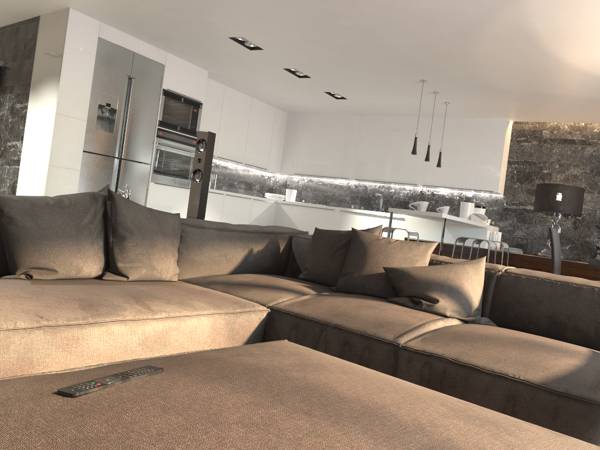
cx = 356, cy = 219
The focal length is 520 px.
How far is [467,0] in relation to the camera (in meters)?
3.74

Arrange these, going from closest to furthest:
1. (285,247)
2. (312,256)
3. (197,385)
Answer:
(197,385), (312,256), (285,247)

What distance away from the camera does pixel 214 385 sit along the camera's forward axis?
1007 millimetres

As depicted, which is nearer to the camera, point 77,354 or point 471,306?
point 77,354

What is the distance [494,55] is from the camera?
188 inches

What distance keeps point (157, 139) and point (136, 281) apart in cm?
433

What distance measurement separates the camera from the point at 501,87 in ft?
18.7

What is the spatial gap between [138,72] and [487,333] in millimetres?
5214

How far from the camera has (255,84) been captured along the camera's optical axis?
704cm

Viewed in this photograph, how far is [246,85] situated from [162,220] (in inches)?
203

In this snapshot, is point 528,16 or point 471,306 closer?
point 471,306

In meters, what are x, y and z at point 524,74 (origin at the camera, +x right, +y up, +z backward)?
(1.69, 1.46, -5.19)

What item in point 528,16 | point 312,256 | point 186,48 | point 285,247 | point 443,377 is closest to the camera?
point 443,377

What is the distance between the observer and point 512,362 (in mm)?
1678

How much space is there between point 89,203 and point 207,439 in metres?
1.70

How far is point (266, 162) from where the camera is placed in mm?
8392

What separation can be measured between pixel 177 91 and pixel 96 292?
4.95 meters

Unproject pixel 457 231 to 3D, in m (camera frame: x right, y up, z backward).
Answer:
(1.36, -0.16, -6.94)

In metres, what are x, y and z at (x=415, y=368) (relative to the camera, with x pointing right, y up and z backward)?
(0.20, -0.51, -1.76)

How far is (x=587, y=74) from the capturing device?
4.94m

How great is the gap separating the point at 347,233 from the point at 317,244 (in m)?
0.19

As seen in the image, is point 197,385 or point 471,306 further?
point 471,306

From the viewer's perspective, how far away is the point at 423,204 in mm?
5707
